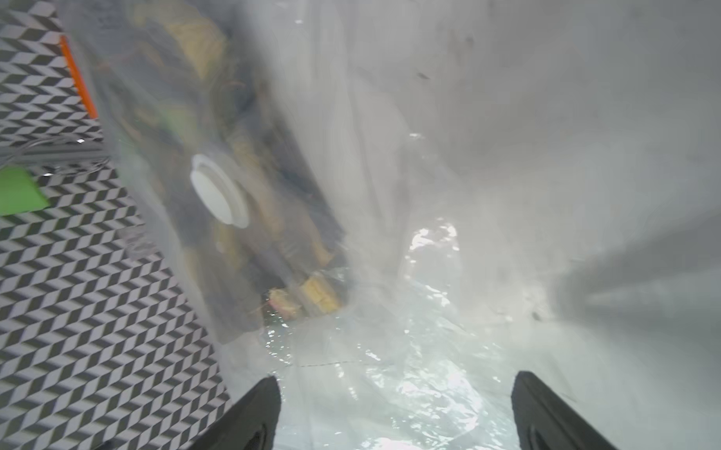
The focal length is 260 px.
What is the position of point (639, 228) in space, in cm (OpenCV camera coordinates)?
(9.1, 0.1, 8.2)

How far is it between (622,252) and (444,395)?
0.123m

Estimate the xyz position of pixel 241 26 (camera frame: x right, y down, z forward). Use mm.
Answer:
(-76, -118, 175)

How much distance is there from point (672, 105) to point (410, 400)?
194 mm

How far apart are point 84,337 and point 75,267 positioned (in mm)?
144

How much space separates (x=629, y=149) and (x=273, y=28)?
18.1 cm

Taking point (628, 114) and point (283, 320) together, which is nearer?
point (628, 114)

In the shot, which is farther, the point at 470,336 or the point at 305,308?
the point at 305,308

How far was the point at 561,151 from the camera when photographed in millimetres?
91

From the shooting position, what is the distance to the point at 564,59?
8.4cm

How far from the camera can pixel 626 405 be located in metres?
0.095

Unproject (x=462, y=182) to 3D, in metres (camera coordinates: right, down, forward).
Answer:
(0.046, -0.017, 0.117)

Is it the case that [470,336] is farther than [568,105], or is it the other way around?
[470,336]

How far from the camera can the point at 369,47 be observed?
0.430 feet

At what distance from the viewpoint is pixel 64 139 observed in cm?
61.4

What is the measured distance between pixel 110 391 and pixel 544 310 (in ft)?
2.750

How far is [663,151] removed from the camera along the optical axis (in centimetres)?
7.4

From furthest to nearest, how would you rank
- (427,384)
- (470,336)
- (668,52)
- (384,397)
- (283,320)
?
(283,320), (384,397), (427,384), (470,336), (668,52)

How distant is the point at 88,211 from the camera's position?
64.5 cm

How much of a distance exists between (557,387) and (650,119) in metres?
0.102

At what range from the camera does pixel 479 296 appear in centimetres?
12.5

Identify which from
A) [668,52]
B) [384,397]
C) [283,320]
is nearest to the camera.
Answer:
[668,52]

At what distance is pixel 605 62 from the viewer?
0.078 m
